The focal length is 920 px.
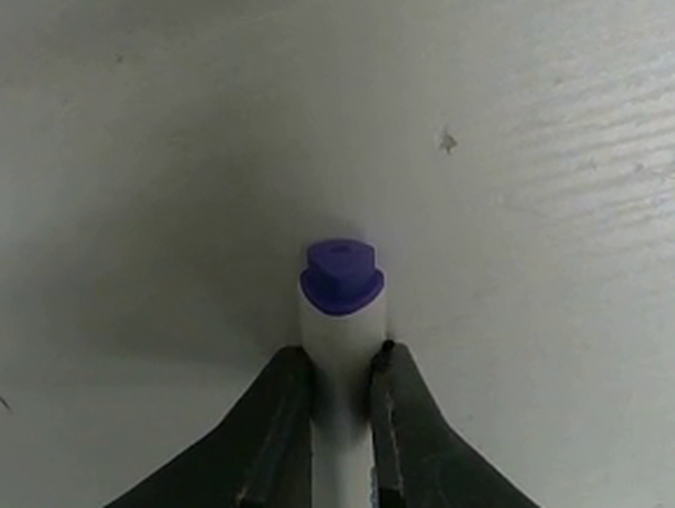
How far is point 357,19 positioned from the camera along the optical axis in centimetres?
12.3

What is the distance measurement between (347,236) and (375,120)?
0.75 inches

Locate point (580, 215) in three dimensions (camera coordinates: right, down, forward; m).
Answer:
(0.037, -0.006, 0.137)

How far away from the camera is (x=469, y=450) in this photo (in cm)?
9.7

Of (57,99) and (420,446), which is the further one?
(57,99)

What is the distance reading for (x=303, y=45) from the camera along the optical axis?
0.410ft

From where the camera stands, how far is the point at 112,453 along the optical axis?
161mm

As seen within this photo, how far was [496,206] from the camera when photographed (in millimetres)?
137

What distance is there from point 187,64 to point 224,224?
2.5 cm

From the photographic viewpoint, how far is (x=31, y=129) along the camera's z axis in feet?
0.431

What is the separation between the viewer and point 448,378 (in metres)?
0.153

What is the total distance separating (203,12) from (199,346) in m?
0.054

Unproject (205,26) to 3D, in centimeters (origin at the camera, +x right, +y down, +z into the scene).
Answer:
(-1.8, -3.0, 12.4)

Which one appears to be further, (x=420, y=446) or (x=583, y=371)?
(x=583, y=371)

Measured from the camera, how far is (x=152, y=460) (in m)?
0.162

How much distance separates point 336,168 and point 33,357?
0.060 metres

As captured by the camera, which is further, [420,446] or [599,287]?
[599,287]
